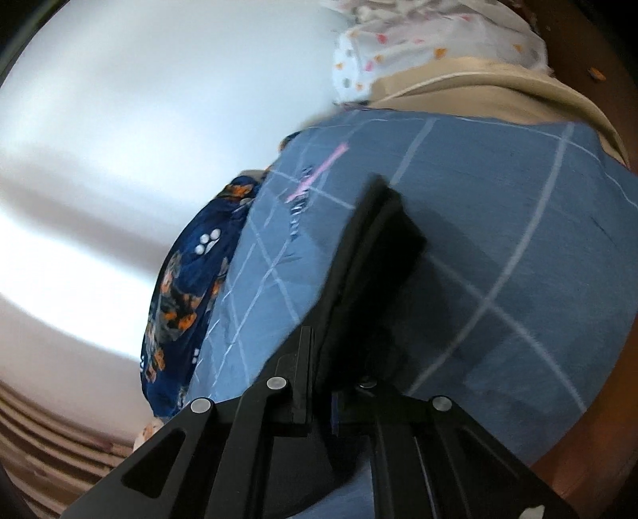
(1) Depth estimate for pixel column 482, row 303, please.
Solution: It's about 11.4 centimetres away.
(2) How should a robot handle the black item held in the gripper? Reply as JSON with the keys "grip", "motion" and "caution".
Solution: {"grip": "gentle but firm pinch", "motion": "lift slowly and straight up", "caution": "avoid dragging nearby fabric along with it"}
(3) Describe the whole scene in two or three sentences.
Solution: A black gripper is pinching a piece of black, fabric-like material over a pile of cloth items. Beneath it is a blue fabric with pale crossing lines, with a dark blue patterned fabric on the left and tan and white patterned fabrics at the top. A shiny, pale curved surface fills the upper left.
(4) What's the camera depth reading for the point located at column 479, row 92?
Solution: Looks like 18.8 centimetres.
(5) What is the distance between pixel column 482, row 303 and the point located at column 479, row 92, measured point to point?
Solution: Around 26.5 centimetres, point to point.
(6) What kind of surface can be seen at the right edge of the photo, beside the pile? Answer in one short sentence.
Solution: It is a smooth, reddish-brown surface that looks like wood.
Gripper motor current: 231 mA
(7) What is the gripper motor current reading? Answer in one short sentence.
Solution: The gripper motor current is 231 mA.
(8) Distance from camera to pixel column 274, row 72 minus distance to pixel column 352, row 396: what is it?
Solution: I'd say 40.8 centimetres.
